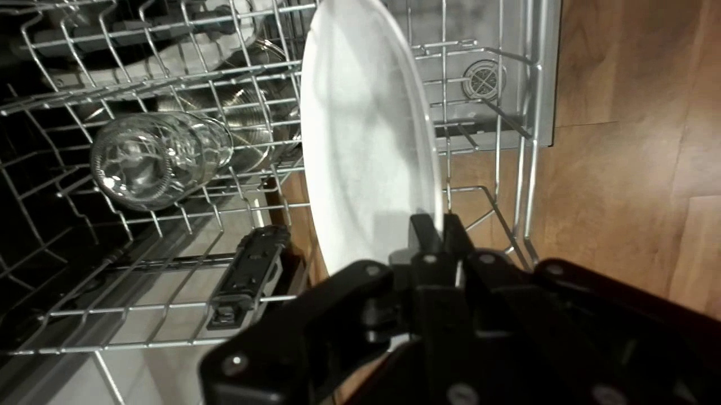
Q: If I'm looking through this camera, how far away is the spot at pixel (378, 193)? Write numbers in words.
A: twenty-two centimetres
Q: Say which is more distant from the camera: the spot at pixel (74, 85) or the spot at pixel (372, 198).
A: the spot at pixel (74, 85)
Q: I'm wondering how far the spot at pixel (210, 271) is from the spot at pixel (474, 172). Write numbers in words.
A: seventy-five centimetres
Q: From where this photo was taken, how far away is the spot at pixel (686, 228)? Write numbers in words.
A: one hundred nine centimetres
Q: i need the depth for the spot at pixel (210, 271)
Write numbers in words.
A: fifty centimetres
